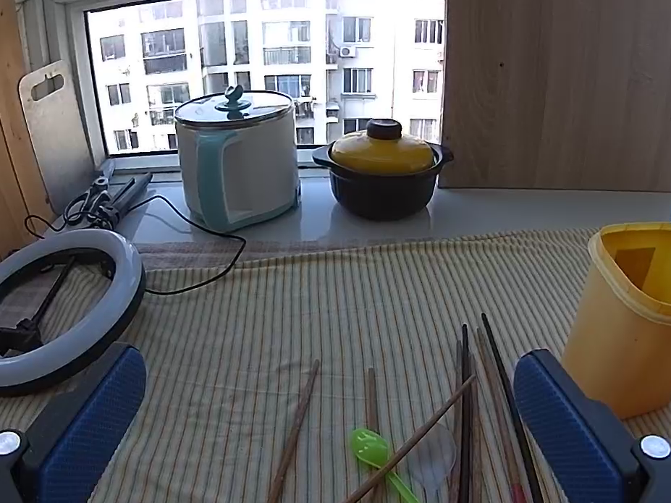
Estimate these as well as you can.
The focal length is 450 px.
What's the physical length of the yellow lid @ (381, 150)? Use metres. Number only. 0.139
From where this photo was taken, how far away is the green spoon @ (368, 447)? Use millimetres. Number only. 297
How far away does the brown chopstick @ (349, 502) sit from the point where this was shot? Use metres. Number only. 0.255
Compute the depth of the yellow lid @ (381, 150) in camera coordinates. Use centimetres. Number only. 58.6
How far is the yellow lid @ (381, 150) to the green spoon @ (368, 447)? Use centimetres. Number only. 39.2
